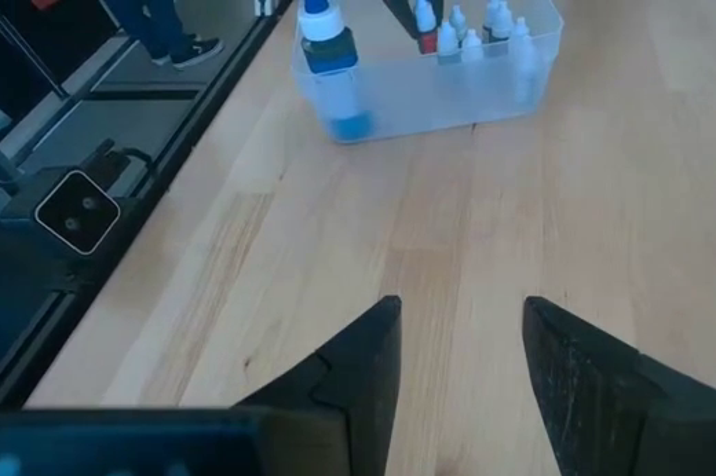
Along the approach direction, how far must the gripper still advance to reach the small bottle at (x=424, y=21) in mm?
288 millimeters.
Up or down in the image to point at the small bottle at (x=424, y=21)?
Up.
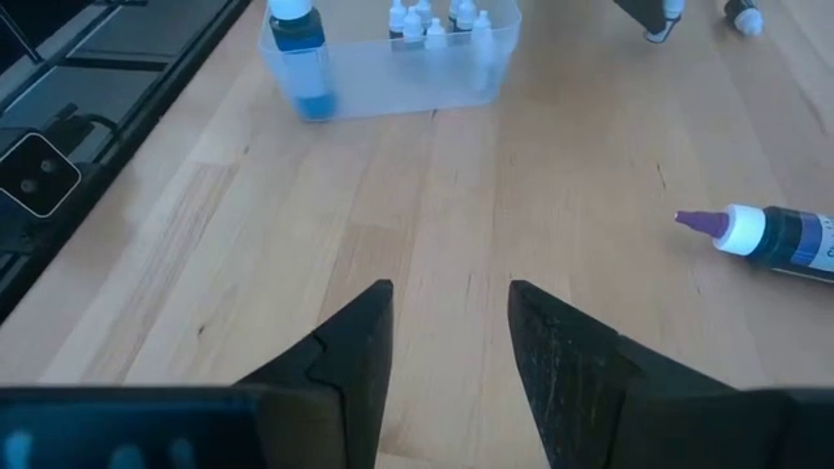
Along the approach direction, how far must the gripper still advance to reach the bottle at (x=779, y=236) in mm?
111 millimeters.
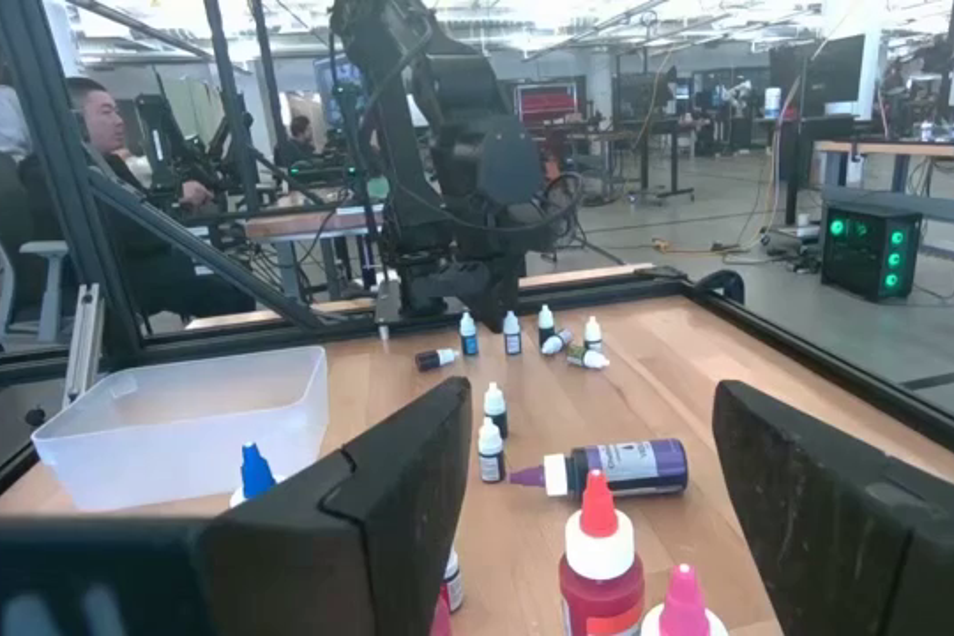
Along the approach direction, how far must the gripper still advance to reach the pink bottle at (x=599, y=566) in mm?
72 millimeters.
